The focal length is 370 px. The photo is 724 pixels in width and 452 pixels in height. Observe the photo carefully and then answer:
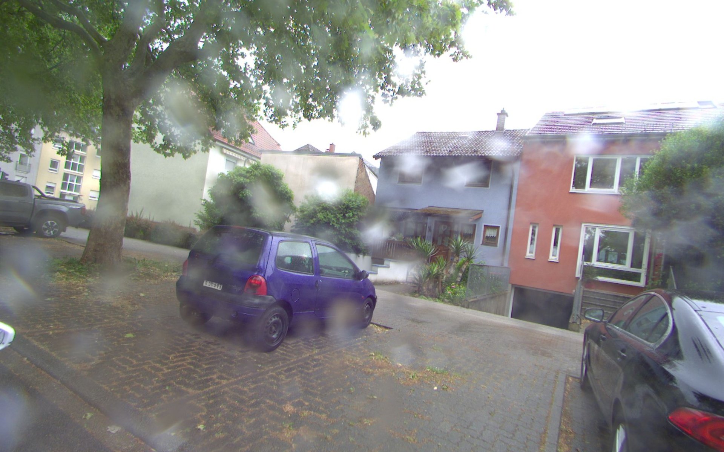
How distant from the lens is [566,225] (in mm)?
15048

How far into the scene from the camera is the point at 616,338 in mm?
3478

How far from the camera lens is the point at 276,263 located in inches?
179

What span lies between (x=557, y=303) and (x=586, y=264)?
1.96 metres

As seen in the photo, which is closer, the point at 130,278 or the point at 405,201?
the point at 130,278

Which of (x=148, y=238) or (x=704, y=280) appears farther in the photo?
(x=148, y=238)

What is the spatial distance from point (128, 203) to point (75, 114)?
12124 millimetres

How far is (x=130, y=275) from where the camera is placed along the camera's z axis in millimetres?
7690

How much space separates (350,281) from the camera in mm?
6008

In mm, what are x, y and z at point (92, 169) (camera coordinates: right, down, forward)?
(-35422, -8427, 48600)

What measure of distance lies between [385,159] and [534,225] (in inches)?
314

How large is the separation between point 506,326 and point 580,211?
8.90 meters

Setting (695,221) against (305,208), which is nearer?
(695,221)

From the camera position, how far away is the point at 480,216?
54.3 feet

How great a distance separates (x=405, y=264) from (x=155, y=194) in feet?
71.0

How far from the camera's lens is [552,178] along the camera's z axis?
50.8ft

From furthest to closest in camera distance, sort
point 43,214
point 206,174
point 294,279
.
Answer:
point 206,174 > point 43,214 > point 294,279

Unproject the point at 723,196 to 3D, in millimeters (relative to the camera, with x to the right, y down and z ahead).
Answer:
(7752, -829, 8011)

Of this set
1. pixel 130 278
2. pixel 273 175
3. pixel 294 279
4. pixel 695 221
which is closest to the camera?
pixel 294 279

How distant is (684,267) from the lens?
11.2m

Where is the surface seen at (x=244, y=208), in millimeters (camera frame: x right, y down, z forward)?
(-5993, -1354, 18778)

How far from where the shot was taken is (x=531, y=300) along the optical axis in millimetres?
15747

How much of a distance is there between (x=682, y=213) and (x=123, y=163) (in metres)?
14.2
